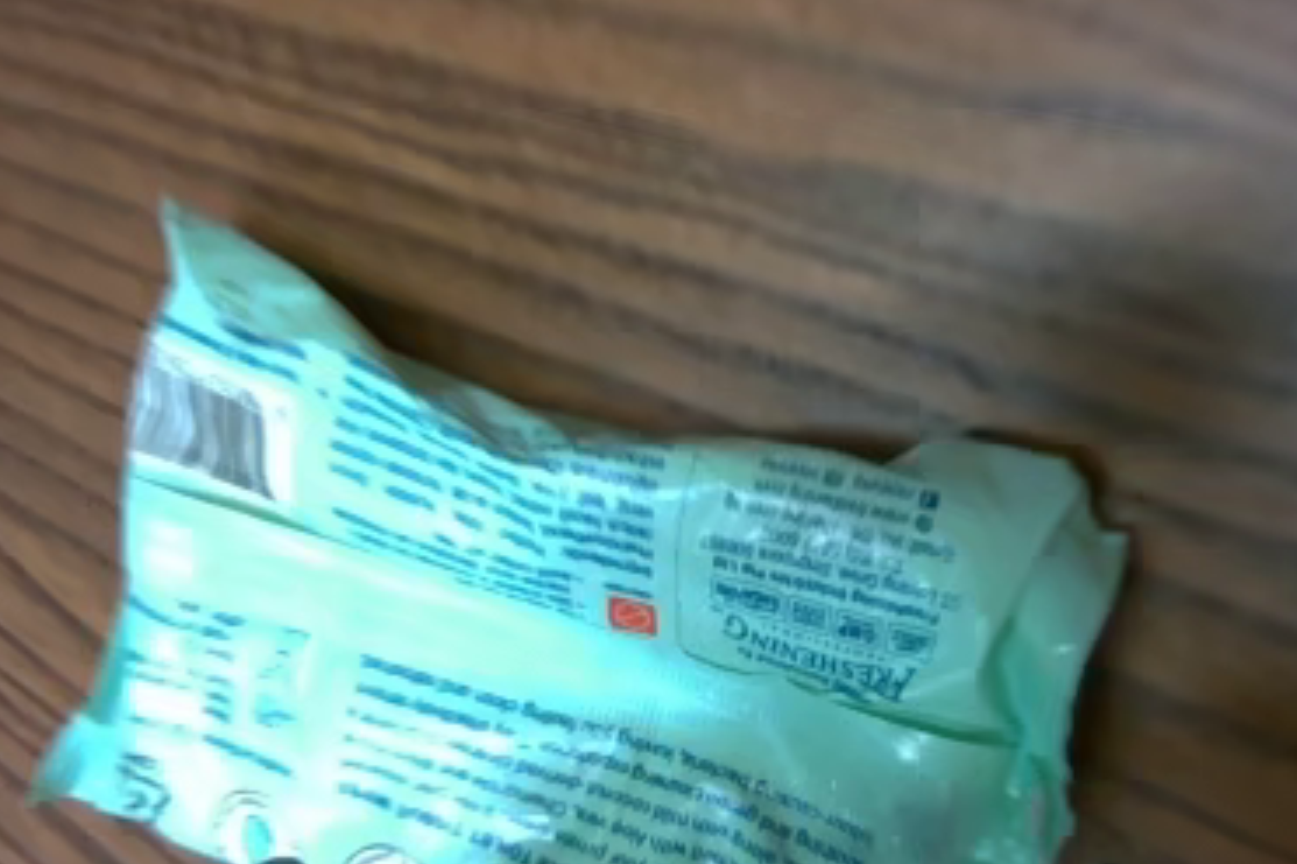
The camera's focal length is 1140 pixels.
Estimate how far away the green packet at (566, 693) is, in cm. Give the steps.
Real span ≈ 10.9 cm
Opposite edges: (128, 568), (1063, 835)
Span in the image = √((1063 − 128)² + (835 − 568)²) = 972 px
Depth = focal length × real span ÷ span in the image = 1140 × 10.9 ÷ 972 = 12.8 cm
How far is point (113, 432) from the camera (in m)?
0.171
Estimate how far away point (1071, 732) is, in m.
0.124
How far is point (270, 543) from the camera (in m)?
0.127
